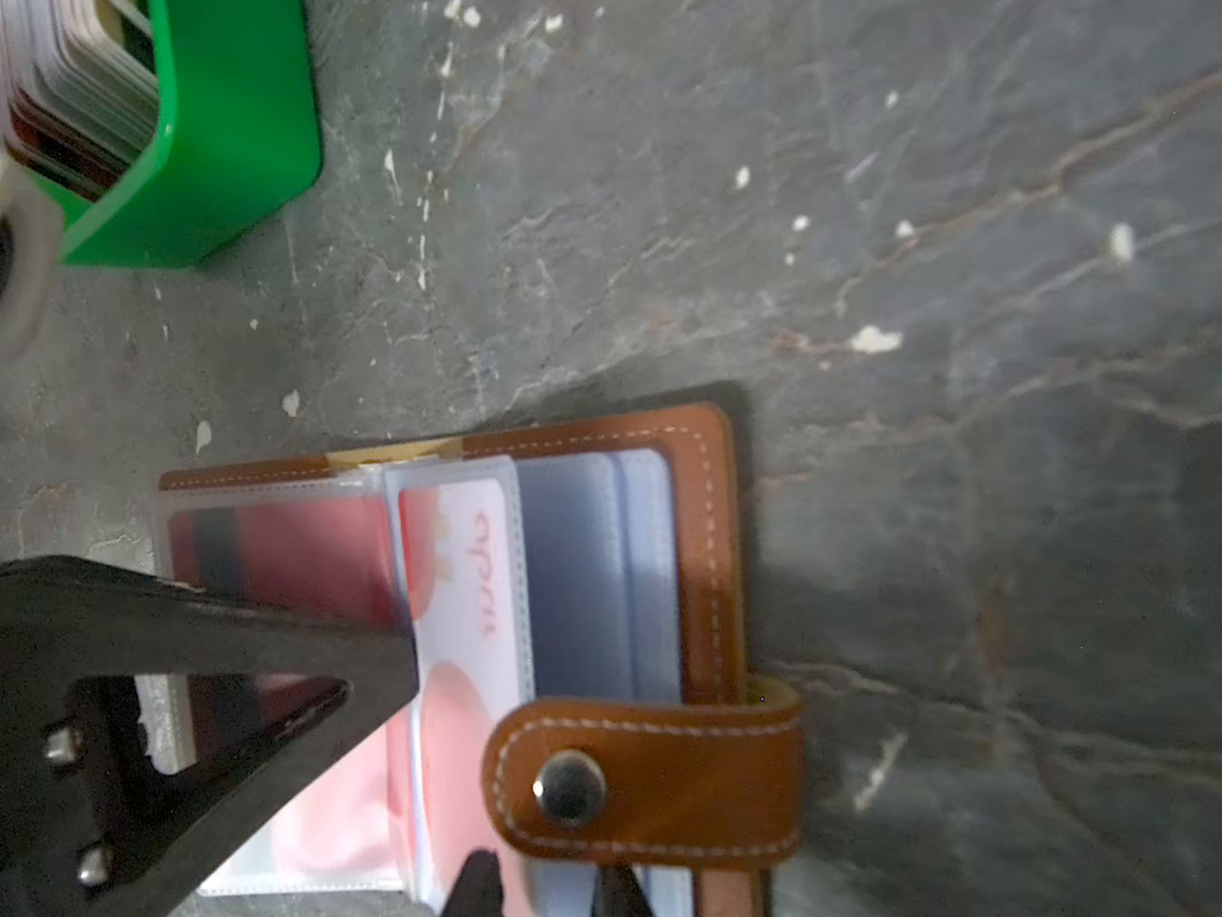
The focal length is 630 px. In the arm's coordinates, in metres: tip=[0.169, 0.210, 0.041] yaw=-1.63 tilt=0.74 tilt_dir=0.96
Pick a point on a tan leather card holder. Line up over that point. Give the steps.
Tan leather card holder: pixel (708, 543)
Going straight down, the gripper lands at: (643, 792)
Gap right in the picture ≈ 0.015 m
Gap up in the picture ≈ 0.047 m
Picture right, in the arm's axes = (cos(yaw), sin(yaw)) = (cos(-1.63), sin(-1.63)) = (-0.059, -0.998)
Picture up, in the arm's axes = (-sin(yaw), cos(yaw)) = (0.998, -0.059)
Move = gap right · picture right + gap up · picture up = 0.015 · (-0.059, -0.998) + 0.047 · (0.998, -0.059) = (0.046, -0.018) m
Target = tip + move = (0.169, 0.210) + (0.046, -0.018) = (0.215, 0.192) m
Length of the move = √(0.046² + (-0.018)²) = 0.049 m
Lined up already (within 0.02 m)? 0.049 ≥ 0.02, so no
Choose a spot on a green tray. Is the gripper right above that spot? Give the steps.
Green tray: pixel (230, 135)
Going straight down, the gripper lands at: (643, 792)
Gap right in the picture ≈ -0.082 m
Gap up in the picture ≈ 0.121 m
Picture right, in the arm's axes = (cos(yaw), sin(yaw)) = (cos(-1.63), sin(-1.63)) = (-0.059, -0.998)
Picture up, in the arm's axes = (-sin(yaw), cos(yaw)) = (0.998, -0.059)
Move = gap right · picture right + gap up · picture up = -0.082 · (-0.059, -0.998) + 0.121 · (0.998, -0.059) = (0.126, 0.075) m
Target = tip + move = (0.169, 0.210) + (0.126, 0.075) = (0.295, 0.285) m
Length of the move = √(0.126² + 0.075²) = 0.147 m
Lined up (within 0.02 m)? 0.147 ≥ 0.02, so no
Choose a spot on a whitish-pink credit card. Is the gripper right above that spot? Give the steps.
Whitish-pink credit card: pixel (474, 583)
Going straight down, the gripper lands at: (643, 792)
Gap right in the picture ≈ -0.029 m
Gap up in the picture ≈ 0.036 m
Picture right, in the arm's axes = (cos(yaw), sin(yaw)) = (cos(-1.63), sin(-1.63)) = (-0.059, -0.998)
Picture up, in the arm's axes = (-sin(yaw), cos(yaw)) = (0.998, -0.059)
Move = gap right · picture right + gap up · picture up = -0.029 · (-0.059, -0.998) + 0.036 · (0.998, -0.059) = (0.038, 0.027) m
Target = tip + move = (0.169, 0.210) + (0.038, 0.027) = (0.207, 0.237) m
Length of the move = √(0.038² + 0.027²) = 0.047 m
Lined up (within 0.02 m)? 0.047 ≥ 0.02, so no
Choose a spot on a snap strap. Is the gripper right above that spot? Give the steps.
Snap strap: pixel (649, 787)
Going straight down, the gripper lands at: (643, 792)
Gap right in the picture ≈ 0.017 m
Gap up in the picture ≈ 0.018 m
Picture right, in the arm's axes = (cos(yaw), sin(yaw)) = (cos(-1.63), sin(-1.63)) = (-0.059, -0.998)
Picture up, in the arm's axes = (-sin(yaw), cos(yaw)) = (0.998, -0.059)
Move = gap right · picture right + gap up · picture up = 0.017 · (-0.059, -0.998) + 0.018 · (0.998, -0.059) = (0.017, -0.018) m
Target = tip + move = (0.169, 0.210) + (0.017, -0.018) = (0.186, 0.192) m
Length of the move = √(0.017² + (-0.018)²) = 0.025 m
Lined up (within 0.02 m)? 0.025 ≥ 0.02, so no
